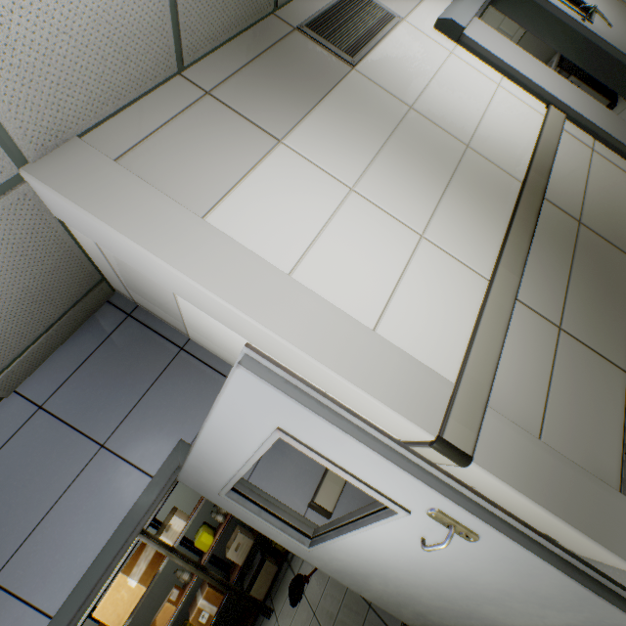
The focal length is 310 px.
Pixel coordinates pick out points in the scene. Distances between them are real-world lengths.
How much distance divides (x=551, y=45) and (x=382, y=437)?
17.0 ft

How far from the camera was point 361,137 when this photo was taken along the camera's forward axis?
2023 mm

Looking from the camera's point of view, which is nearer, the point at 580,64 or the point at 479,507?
the point at 479,507

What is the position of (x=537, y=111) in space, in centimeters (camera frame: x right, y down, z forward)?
(196, -177, 274)

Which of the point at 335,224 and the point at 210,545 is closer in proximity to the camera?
the point at 335,224

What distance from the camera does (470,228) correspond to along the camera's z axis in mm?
1989

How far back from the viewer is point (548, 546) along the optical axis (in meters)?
1.25

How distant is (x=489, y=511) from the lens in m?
1.24

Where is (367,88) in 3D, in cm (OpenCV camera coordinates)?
(39, -159, 222)

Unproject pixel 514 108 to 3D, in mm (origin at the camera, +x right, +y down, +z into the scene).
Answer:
(1713, -1738, 2654)

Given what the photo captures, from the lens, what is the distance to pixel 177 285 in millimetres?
1483

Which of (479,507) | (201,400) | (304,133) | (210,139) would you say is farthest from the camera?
(201,400)

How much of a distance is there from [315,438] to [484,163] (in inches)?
88.4

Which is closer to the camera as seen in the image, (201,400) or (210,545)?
(201,400)

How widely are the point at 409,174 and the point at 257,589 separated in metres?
5.58

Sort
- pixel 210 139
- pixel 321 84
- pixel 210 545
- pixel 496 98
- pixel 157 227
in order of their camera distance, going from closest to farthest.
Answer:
pixel 157 227, pixel 210 139, pixel 321 84, pixel 496 98, pixel 210 545

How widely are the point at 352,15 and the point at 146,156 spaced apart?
2.17 metres

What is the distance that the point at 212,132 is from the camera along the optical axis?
1725 millimetres

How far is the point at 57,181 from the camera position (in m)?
1.36

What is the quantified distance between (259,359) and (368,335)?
1.81ft

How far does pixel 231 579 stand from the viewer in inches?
179

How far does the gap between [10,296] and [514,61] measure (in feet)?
13.6

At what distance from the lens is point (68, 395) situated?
7.14 feet
